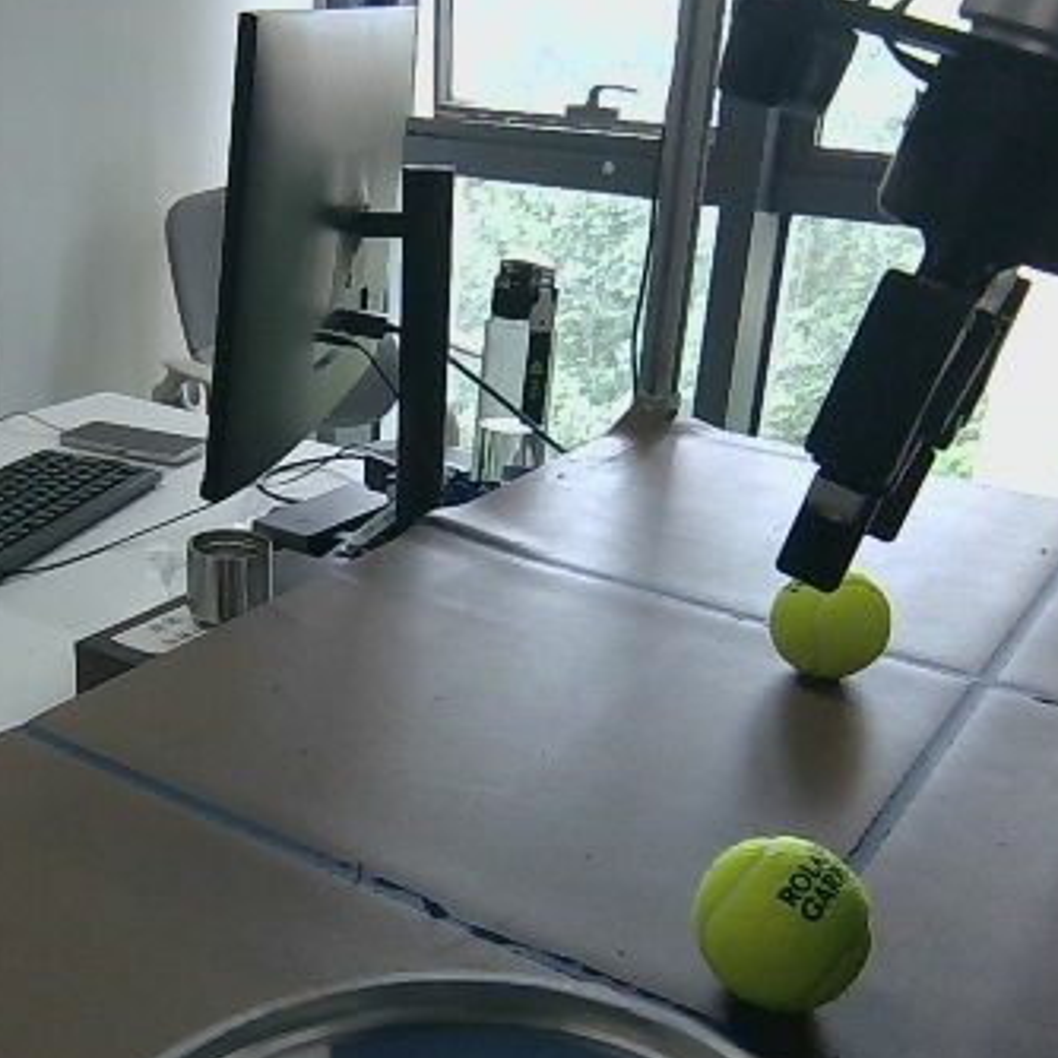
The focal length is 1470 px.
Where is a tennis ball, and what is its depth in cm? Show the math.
Location: (780, 910)
Opposite edges: (782, 837), (782, 1012)
Apparent span = 1012 - 837 = 175 px
True span: about 6.7 cm
Depth = focal length * true span / apparent span = 1470 * 6.7 / 175 = 56.3 cm
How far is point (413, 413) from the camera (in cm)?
123.3
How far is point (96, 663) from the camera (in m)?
0.961
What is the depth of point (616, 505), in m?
1.156
